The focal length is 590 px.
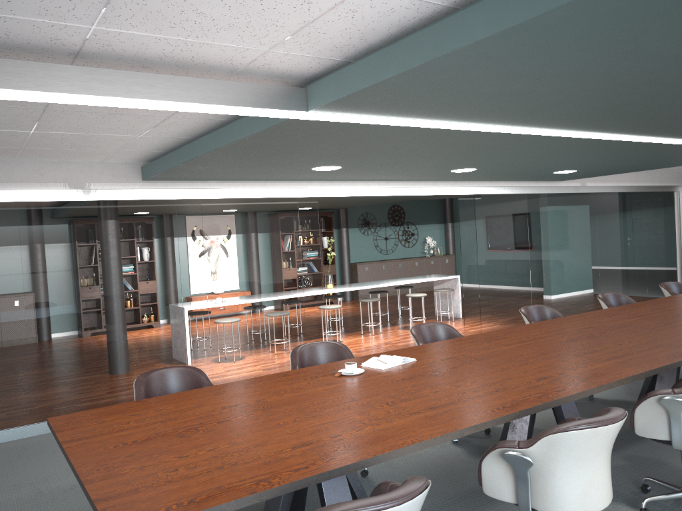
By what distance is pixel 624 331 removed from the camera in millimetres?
3957

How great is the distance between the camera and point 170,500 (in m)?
1.76

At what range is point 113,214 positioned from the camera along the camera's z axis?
5.08 metres

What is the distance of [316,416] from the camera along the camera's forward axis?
8.15 feet

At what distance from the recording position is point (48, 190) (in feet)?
15.7

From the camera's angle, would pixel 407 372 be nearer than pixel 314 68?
No

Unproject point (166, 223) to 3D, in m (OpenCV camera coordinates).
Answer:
(-1.58, -0.29, 5.33)

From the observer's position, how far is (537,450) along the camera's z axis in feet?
7.01

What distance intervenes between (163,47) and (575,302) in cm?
769

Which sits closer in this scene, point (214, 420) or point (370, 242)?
point (214, 420)

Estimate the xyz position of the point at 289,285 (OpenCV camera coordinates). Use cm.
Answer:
(-53, 31, 601)

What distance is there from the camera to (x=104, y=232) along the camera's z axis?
5.04 m

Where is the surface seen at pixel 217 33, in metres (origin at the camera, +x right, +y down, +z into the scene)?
(-0.43, -0.78, 2.06)

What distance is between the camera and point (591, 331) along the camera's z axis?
4.03 metres

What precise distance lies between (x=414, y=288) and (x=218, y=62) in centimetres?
1189

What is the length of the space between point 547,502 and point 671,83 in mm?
1816

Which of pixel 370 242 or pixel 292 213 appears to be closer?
pixel 292 213

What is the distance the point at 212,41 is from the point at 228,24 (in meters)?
0.18

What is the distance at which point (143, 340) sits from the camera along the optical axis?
5.22 metres

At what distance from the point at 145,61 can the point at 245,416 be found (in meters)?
1.52

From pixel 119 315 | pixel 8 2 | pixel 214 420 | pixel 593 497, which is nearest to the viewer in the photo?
pixel 8 2

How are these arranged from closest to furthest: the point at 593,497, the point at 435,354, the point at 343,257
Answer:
the point at 593,497
the point at 435,354
the point at 343,257

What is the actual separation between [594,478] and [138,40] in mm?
2269
